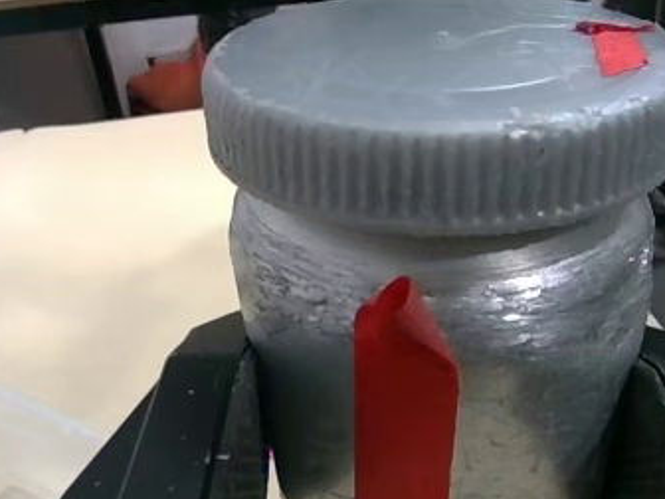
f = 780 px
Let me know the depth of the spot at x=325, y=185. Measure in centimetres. 6.3
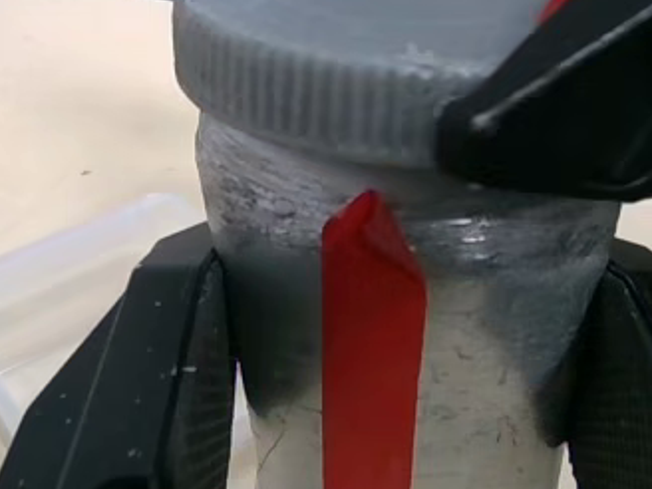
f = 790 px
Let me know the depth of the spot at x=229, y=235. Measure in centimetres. 7.8
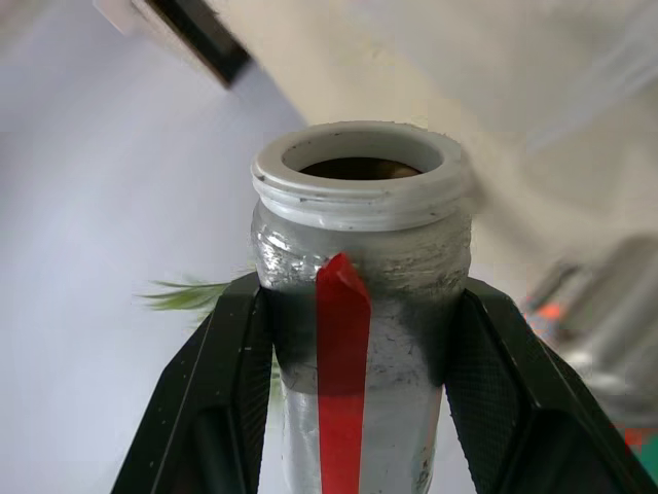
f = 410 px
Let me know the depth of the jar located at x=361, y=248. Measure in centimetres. 6.8
